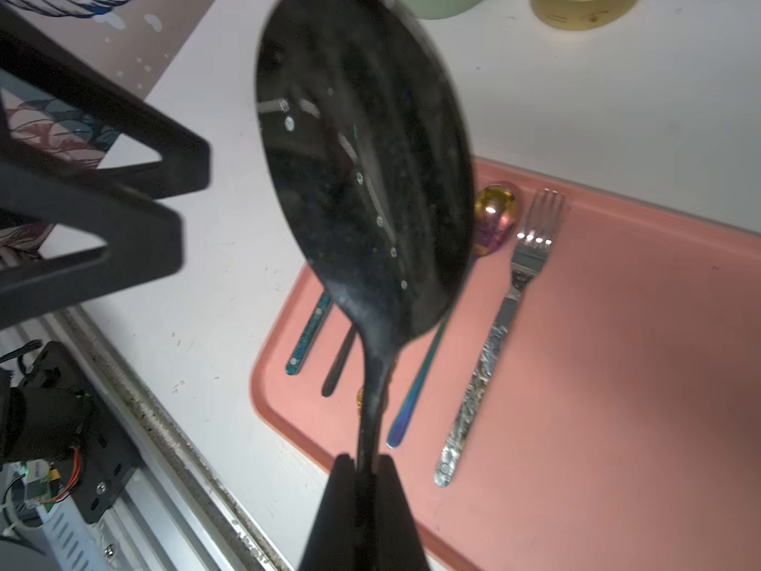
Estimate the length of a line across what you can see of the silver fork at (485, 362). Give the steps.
Real size ≈ 23.0 cm
Opposite edges: (437, 484), (554, 191)
Size in pixels = √((554 − 437)² + (484 − 191)²) = 315 px
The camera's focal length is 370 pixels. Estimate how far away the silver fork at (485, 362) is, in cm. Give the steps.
Depth = focal length × real size ÷ size in pixels = 370 × 23.0 ÷ 315 = 27.0 cm
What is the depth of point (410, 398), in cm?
28.7
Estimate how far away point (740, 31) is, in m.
0.290
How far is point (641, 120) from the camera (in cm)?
29.4
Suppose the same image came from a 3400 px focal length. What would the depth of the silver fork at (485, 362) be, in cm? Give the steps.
Depth = focal length × real size ÷ size in pixels = 3400 × 23.0 ÷ 315 = 248.3 cm
